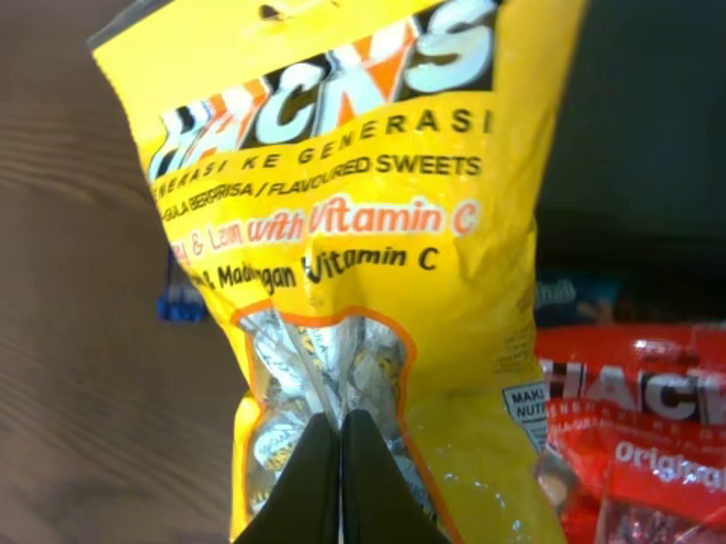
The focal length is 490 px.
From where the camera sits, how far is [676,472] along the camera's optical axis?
163 millimetres

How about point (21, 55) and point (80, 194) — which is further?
point (21, 55)

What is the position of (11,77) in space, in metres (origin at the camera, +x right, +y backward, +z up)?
(-0.326, -0.430, 0.180)

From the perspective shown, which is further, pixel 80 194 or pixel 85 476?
pixel 80 194

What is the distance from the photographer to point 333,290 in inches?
4.01

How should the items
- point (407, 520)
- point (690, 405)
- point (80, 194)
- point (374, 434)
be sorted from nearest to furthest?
point (407, 520)
point (374, 434)
point (690, 405)
point (80, 194)

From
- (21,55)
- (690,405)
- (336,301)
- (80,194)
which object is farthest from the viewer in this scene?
(21,55)

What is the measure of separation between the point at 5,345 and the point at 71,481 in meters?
0.127

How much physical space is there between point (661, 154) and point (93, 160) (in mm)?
376

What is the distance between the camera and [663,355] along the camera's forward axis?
185mm

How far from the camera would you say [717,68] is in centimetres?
20.8

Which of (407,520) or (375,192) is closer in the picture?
(407,520)

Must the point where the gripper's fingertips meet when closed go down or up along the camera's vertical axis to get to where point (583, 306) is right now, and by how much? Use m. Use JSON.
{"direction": "up", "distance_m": 0.021}

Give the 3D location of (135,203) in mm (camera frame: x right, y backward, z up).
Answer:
(-167, -350, 51)

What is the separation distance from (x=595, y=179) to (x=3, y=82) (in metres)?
0.509

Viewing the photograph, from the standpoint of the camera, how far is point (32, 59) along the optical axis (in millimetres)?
425

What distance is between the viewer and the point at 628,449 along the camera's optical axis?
0.171m

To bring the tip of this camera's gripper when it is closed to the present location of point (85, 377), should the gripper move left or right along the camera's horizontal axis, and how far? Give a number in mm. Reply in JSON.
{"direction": "left", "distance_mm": 189}

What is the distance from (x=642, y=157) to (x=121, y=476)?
1.098 feet

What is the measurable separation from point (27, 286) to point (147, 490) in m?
0.193

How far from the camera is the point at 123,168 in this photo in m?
0.361

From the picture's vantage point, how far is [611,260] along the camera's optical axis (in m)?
0.195

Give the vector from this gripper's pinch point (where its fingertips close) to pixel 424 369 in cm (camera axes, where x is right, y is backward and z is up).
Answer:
(1.9, -1.1, 1.4)

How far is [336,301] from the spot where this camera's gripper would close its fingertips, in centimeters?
2.9

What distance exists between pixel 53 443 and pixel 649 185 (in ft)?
1.260

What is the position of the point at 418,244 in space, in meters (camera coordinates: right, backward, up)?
(0.011, -0.103, 0.006)

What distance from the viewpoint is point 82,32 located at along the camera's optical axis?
0.409m
